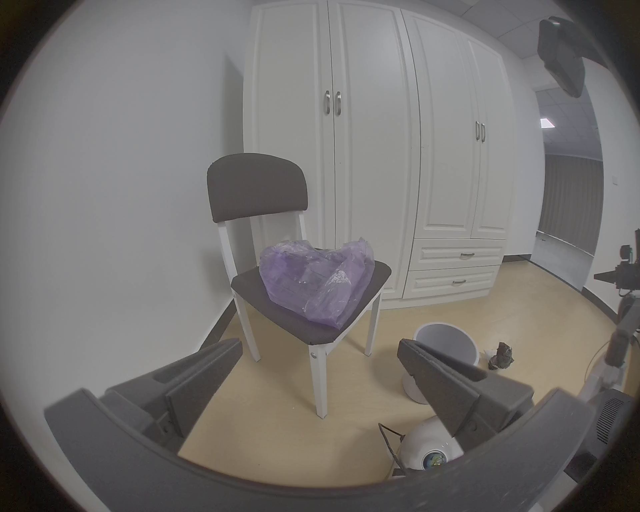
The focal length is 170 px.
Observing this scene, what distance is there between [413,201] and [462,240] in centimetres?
40.5

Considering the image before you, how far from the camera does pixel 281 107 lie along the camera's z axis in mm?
580

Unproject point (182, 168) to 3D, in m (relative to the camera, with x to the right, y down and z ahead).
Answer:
(-0.553, -0.357, 0.535)

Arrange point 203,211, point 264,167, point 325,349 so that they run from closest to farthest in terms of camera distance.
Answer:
point 325,349
point 264,167
point 203,211

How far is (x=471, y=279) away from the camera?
2.944 ft

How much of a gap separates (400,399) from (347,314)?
1.657 ft

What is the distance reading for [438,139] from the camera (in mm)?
614

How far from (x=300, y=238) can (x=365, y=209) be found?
319 millimetres

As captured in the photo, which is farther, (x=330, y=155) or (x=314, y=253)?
(x=330, y=155)

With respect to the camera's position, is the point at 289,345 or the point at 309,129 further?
the point at 289,345

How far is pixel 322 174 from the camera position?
695 mm

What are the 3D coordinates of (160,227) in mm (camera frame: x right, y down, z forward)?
(-548, -100, 461)

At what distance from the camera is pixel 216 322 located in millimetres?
761

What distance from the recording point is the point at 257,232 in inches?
31.12

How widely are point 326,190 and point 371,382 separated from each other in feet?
2.642

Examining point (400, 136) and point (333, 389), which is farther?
point (400, 136)

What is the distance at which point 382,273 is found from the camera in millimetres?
503

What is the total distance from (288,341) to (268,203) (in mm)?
633

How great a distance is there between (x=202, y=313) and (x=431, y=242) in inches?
46.12

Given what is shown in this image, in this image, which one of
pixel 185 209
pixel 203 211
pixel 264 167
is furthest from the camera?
pixel 203 211

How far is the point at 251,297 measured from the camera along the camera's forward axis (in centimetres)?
40.2

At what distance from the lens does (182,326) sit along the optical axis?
1.748ft

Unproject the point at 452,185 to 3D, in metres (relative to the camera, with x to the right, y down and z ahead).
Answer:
(0.661, -0.357, 0.693)
